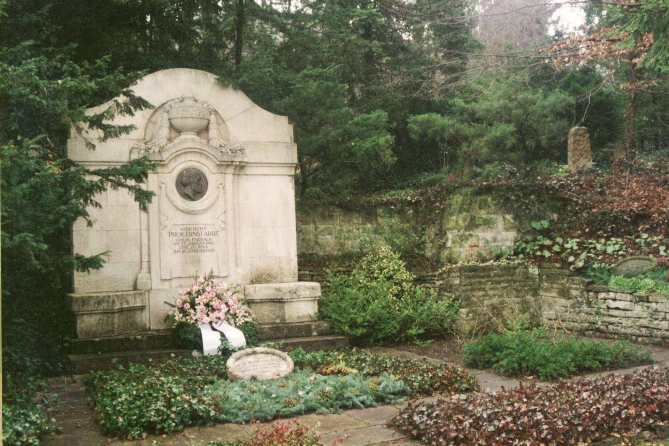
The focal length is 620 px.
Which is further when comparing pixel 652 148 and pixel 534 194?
pixel 652 148

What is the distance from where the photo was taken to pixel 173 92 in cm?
909

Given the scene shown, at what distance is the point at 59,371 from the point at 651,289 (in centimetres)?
822

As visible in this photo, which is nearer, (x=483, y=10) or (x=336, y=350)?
(x=336, y=350)

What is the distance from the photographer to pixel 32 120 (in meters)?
5.71

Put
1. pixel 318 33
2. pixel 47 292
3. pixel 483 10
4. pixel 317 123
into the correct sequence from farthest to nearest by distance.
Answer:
pixel 483 10 > pixel 318 33 > pixel 317 123 > pixel 47 292

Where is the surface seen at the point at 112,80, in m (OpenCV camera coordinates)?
(-2.18, -1.40, 6.06)

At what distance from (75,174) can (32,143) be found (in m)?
1.07

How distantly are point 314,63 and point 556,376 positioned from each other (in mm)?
8598

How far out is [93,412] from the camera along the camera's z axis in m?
5.70

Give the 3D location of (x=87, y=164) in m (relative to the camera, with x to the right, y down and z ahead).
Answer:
(-3.42, -0.80, 8.51)

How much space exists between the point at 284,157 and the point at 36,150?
431cm

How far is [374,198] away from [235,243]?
14.1ft

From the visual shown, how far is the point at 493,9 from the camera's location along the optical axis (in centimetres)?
2189

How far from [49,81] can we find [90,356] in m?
3.50

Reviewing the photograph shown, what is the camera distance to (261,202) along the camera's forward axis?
30.9 ft

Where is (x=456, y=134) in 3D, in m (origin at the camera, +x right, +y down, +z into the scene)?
(2.69, -1.96, 13.60)

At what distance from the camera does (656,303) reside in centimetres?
896

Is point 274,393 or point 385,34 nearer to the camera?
point 274,393

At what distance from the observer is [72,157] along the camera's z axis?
8.43 metres

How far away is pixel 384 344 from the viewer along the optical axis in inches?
368

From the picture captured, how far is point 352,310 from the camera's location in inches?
362

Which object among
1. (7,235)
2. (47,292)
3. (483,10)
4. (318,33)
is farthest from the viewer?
(483,10)
